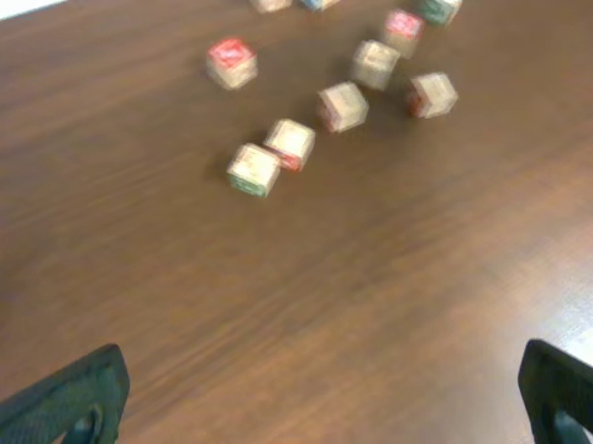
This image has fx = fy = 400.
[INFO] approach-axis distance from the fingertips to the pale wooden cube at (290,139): 0.284 metres.
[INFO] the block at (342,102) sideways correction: 0.016 metres to the right.
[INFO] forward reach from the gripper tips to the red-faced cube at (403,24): 0.398 metres.
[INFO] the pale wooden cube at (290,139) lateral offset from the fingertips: 0.031 metres to the left.
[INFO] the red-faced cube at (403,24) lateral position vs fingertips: 0.081 metres to the right.
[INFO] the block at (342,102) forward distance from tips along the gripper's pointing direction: 0.318 metres.
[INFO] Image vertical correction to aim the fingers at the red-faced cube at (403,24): Up.
